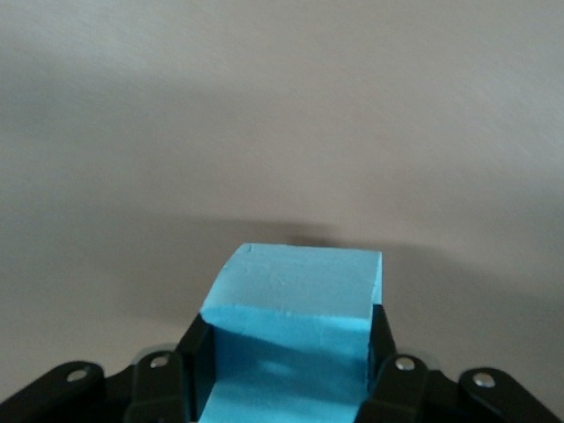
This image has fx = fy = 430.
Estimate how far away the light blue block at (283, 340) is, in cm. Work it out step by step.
Actual span ≈ 4.8 cm
Endpoints: (215, 340), (367, 342)
Span in the image = √((367 - 215)² + (342 - 340)²) = 152 px
Depth = focal length · actual span / span in the image = 430 · 4.8 / 152 = 13.6 cm
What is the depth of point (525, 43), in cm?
21.2
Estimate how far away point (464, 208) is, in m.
0.227
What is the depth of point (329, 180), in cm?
22.8
